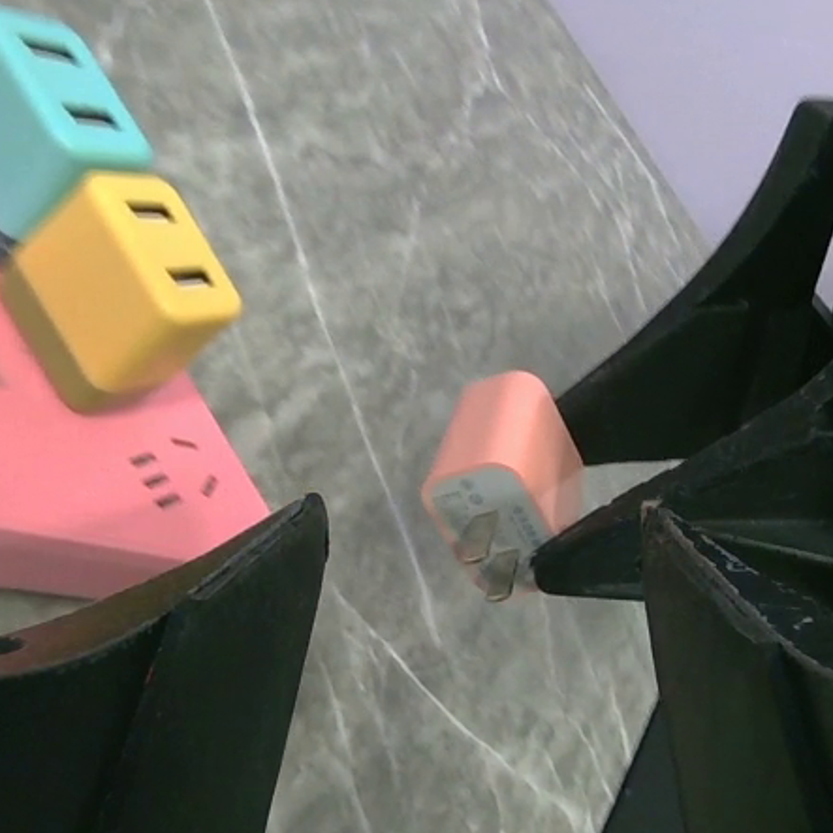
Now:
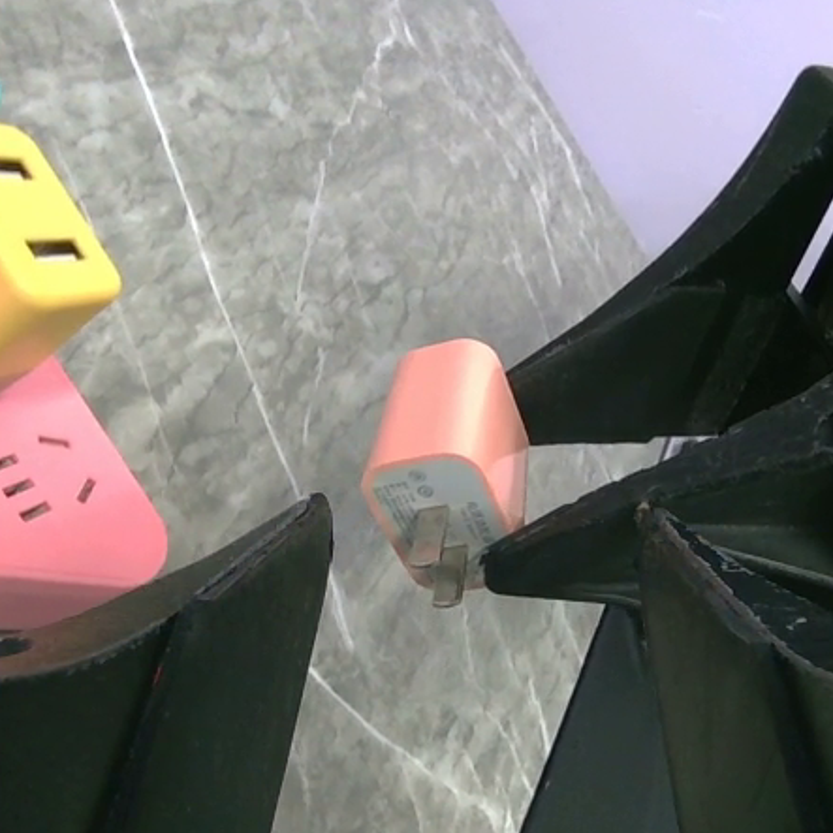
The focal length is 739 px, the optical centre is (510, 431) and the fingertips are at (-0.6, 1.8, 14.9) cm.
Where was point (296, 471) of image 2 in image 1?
[389, 479]
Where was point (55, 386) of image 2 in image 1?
[186, 397]
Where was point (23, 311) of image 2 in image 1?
[164, 327]
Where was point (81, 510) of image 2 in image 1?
[206, 503]
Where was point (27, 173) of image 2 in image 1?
[169, 215]
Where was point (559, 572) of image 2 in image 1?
[600, 572]
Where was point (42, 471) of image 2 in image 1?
[174, 467]
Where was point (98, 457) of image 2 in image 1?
[220, 459]
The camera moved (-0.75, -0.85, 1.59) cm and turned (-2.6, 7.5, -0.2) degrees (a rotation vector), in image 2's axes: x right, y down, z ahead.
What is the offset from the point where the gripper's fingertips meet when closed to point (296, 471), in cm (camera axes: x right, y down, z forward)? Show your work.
Same point in image 1: (389, 479)
Lens distortion: small
With the camera's turn undone = (389, 479) rotated by (2.6, -7.5, 0.2) degrees = (287, 446)
Parallax in y = 446 - 471 = -25 px
Pixels from centre = 446 - 431 = 15 px
Depth = (focal length · move down - pixels from centre · move ahead) / parallax = (739 · (-0.85) - 15 · 1.59) / (-25) = (-628.15 - 23.85) / (-25) = -652 / (-25) = 26.1 cm
Right of the camera = (x - centre x) · depth / focal length = (296 - 510) · 26.1 / 739 = -7.6 cm
Down from the camera = (y - centre y) · depth / focal length = (471 - 431) · 26.1 / 739 = 1.4 cm
Offset = (right, down, depth) - fingertips = (-7.6, 1.4, 26.1) - (-0.6, 1.8, 14.9) = (-7.0, -0.4, 11.2) cm
Between the fingers? no
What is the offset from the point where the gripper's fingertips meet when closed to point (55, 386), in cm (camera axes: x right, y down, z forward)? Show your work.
Same point in image 1: (186, 397)
Lens distortion: small
With the camera's turn undone = (186, 397) rotated by (2.6, -7.5, 0.2) degrees = (62, 358)
Parallax in y = 358 - 386 = -28 px
Pixels from centre = 358 - 431 = -73 px
Depth = (focal length · move down - pixels from centre · move ahead) / parallax = (739 · (-0.85) - (-73) · 1.59) / (-28) = (-628.15 - (-116.07)) / (-28) = -512.08 / (-28) = 18.3 cm
Right of the camera = (x - centre x) · depth / focal length = (55 - 510) · 18.3 / 739 = -11.3 cm
Down from the camera = (y - centre y) · depth / focal length = (386 - 431) · 18.3 / 739 = -1.1 cm
Offset = (right, down, depth) - fingertips = (-11.3, -1.1, 18.3) - (-0.6, 1.8, 14.9) = (-10.7, -2.9, 3.4) cm
Between the fingers? no
